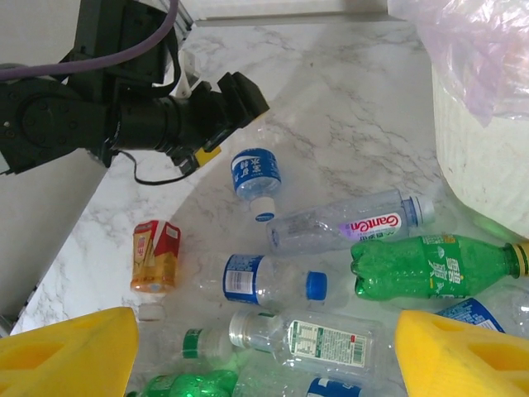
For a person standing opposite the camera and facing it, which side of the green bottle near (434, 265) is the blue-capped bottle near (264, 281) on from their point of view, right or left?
right
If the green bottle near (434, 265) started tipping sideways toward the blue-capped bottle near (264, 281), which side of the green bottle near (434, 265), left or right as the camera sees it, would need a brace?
left
